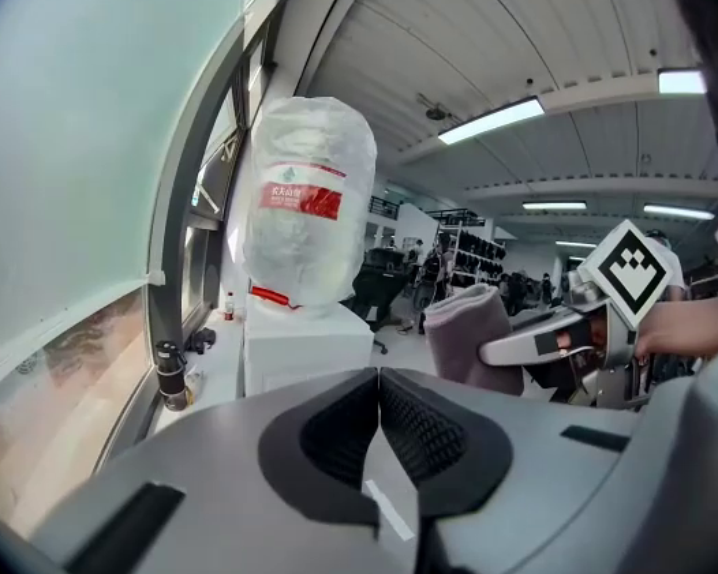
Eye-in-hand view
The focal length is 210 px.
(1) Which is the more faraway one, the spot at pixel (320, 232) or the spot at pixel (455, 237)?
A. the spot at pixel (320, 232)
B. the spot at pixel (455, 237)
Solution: B
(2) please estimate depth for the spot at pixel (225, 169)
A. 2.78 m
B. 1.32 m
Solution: B
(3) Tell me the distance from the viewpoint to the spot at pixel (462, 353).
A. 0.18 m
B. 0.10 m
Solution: A
